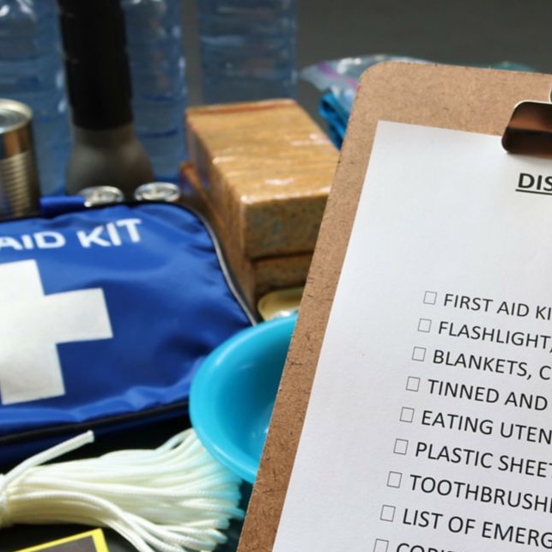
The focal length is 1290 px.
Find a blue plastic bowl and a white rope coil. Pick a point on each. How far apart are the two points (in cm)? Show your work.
Blue plastic bowl: pixel (239, 394), depth: about 55.1 cm
White rope coil: pixel (35, 492), depth: about 51.7 cm
Offset in the image plane: about 8.8 cm
Depth offset = 55.1 - 51.7 = 3.4 cm
Straight-line distance = sqrt(offset in the image plane^2 + depth offset^2) = sqrt(8.8^2 + 3.4^2) = 9.4 cm
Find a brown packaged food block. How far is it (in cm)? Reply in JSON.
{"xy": [263, 173], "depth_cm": 66.0}
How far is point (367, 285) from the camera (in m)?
0.356
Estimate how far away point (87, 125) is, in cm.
74.0
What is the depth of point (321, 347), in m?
0.354
